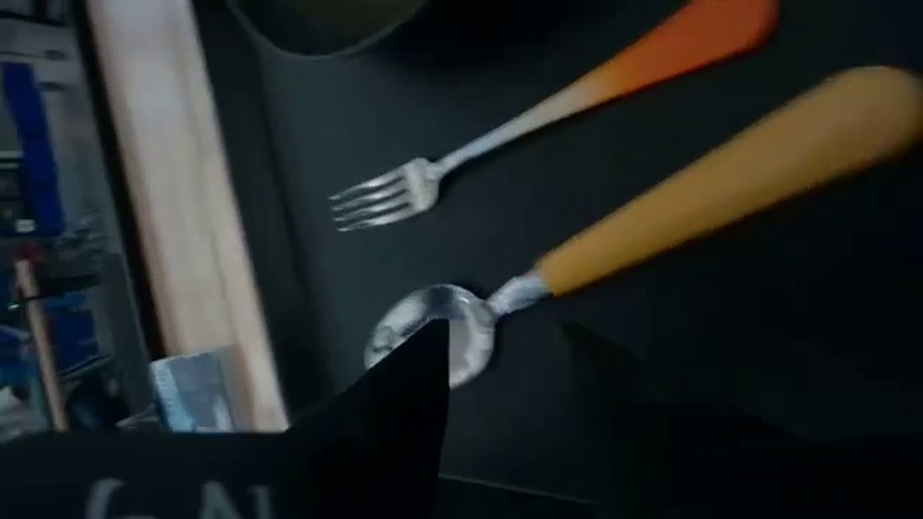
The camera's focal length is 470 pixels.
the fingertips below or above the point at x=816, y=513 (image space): above
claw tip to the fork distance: 0.11 metres
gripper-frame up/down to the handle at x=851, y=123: up by 0.05 metres
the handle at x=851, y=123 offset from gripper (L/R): right by 0.09 metres
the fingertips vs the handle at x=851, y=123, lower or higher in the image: lower
